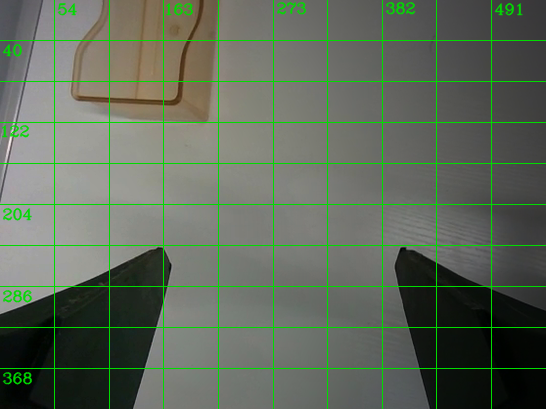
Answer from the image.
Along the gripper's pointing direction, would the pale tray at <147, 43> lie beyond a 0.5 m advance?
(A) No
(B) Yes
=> A
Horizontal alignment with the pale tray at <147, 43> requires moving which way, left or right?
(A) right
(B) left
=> B
